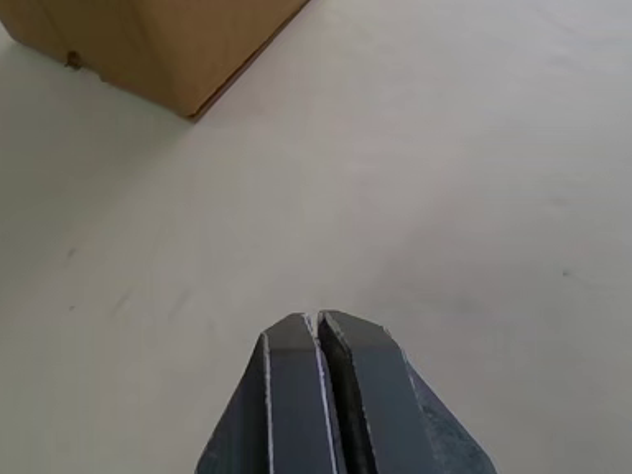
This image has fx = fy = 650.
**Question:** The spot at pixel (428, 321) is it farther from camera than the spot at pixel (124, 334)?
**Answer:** No

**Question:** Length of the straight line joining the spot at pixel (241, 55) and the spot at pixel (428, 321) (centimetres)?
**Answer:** 10.3 cm

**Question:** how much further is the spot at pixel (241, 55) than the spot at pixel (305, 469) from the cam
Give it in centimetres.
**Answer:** 13.2 cm

